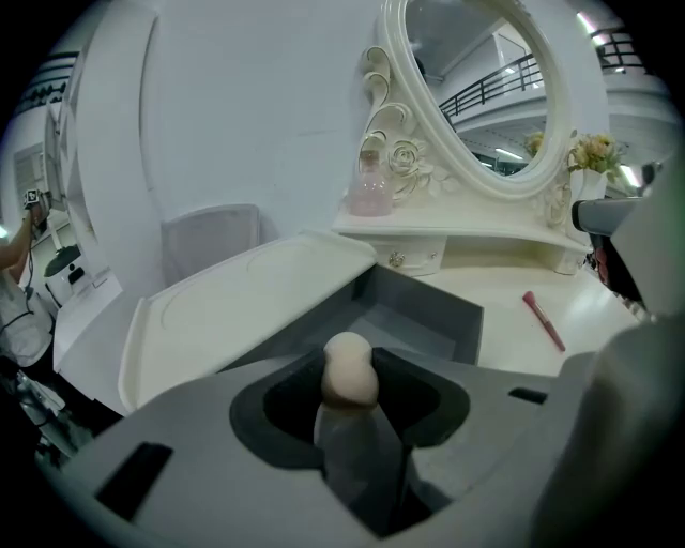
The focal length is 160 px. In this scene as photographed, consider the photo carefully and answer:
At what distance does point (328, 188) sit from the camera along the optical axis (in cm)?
33.0

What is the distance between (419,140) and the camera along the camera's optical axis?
0.777 ft

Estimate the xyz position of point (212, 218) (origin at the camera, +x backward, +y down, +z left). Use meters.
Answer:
(-0.357, -0.141, 0.358)

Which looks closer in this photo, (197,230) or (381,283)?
(381,283)

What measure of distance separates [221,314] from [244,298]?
0.02 m

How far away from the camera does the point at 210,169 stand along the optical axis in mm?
308

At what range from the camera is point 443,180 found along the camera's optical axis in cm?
27.2

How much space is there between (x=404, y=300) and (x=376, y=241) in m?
0.10

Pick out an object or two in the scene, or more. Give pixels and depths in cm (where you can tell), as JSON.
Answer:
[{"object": "oval mirror", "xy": [483, 97]}, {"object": "lid", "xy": [224, 309], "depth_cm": 11.3}, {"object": "slim pink makeup brush", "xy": [543, 321]}, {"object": "makeup sponge", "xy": [349, 375]}, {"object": "pink glass bottle", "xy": [369, 192]}, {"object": "box", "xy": [429, 321], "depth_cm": 15.4}]

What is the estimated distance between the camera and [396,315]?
0.583 ft

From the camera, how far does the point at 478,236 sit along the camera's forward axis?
0.676ft

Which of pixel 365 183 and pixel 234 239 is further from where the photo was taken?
pixel 234 239

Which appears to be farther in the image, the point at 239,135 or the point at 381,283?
the point at 239,135

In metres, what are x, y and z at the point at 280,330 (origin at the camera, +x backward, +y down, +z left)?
(-0.103, 0.041, 0.043)

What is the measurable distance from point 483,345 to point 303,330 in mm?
201

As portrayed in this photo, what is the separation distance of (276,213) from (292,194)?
0.211ft

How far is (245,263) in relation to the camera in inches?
6.76

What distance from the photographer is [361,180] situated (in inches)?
9.28
